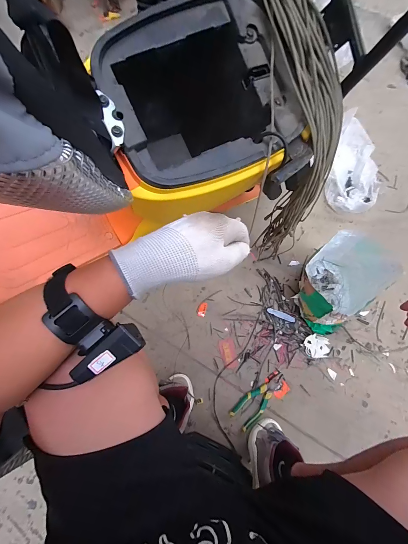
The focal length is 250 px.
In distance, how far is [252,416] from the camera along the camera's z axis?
0.748 meters

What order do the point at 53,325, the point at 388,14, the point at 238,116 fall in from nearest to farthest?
the point at 53,325 < the point at 238,116 < the point at 388,14

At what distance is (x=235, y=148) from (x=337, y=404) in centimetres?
79.8

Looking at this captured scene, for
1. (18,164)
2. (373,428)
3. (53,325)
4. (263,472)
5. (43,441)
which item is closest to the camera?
(18,164)

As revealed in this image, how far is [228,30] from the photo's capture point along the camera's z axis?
39.5 cm

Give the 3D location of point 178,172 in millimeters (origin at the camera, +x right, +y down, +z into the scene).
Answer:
(-39, -152, 386)

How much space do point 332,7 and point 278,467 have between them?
834 millimetres

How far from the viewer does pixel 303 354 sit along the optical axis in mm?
811

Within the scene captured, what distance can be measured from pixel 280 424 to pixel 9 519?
2.423ft

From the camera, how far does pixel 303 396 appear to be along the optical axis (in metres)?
0.765

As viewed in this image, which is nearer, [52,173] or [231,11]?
[52,173]

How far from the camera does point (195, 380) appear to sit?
77.9cm

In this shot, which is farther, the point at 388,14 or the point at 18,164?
the point at 388,14

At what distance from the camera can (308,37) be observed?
1.179 feet

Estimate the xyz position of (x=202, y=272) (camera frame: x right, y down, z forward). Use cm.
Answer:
(-0.2, 0.0, 25.5)

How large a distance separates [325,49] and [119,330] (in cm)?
47.4

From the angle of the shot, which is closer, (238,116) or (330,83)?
(330,83)

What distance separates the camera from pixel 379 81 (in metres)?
1.267

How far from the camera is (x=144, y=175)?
36.8cm

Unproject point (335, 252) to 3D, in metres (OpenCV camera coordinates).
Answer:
(0.449, -0.065, 0.866)

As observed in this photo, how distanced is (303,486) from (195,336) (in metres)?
0.462

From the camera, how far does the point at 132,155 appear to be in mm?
362

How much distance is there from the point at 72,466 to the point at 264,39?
68.6 cm
